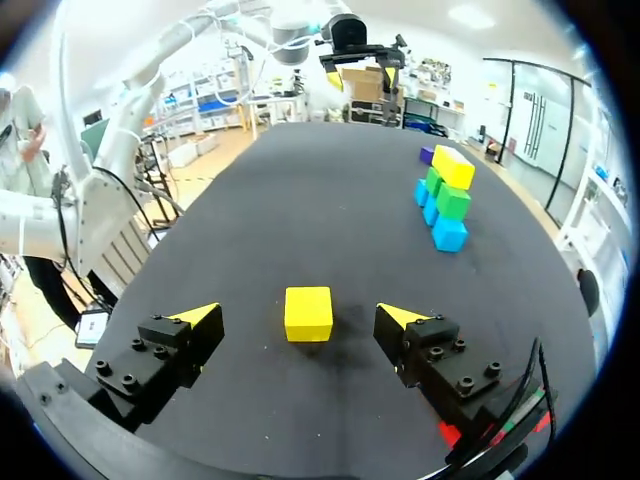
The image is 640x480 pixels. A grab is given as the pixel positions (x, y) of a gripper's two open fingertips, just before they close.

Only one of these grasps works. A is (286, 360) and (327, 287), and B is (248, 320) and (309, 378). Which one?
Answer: A

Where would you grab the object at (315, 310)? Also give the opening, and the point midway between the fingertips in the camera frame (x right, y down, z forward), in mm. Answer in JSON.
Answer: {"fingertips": [[274, 321], [343, 320]], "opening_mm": 50, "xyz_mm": [1, 64, 144]}

